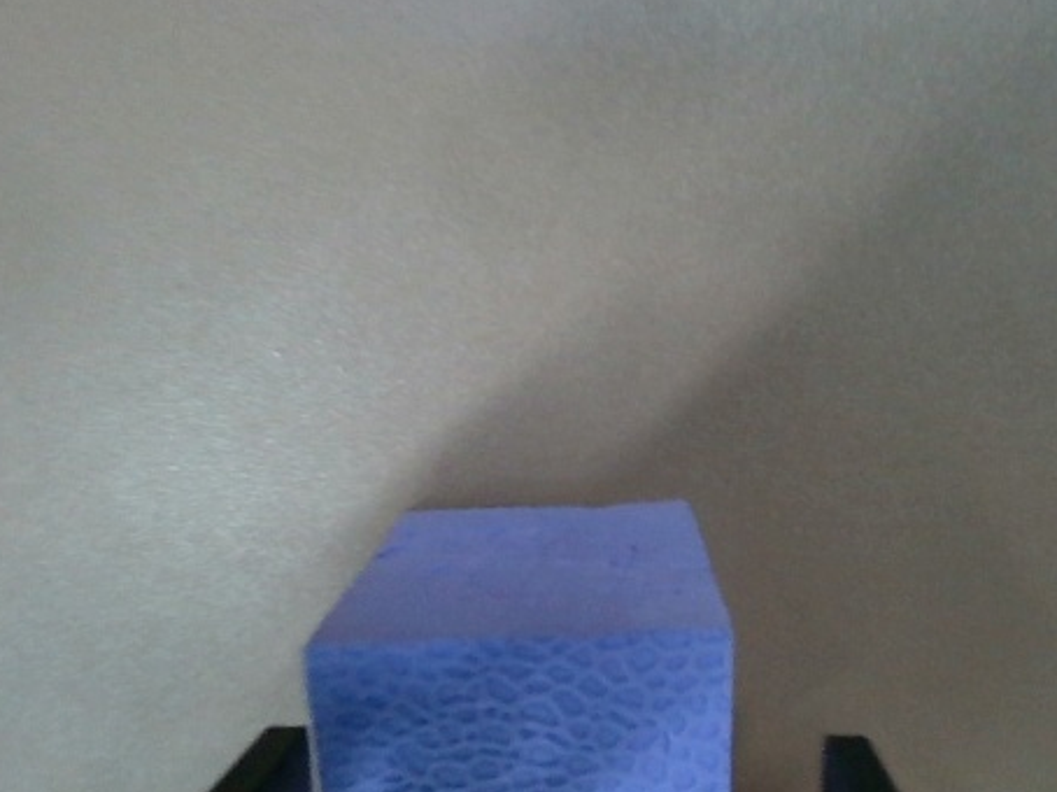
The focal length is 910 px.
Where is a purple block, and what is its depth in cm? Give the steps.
Pixel: (520, 667)
Edges: (317, 754), (729, 744)
Apparent span = sqrt((729 - 317)^2 + (754 - 744)^2) = 412 px
Real span ≈ 5.7 cm
Distance from the camera = focal length * real span / apparent span = 910 * 5.7 / 412 = 12.6 cm
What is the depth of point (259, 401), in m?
0.176
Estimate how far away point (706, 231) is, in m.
0.172
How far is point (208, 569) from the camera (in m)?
0.183
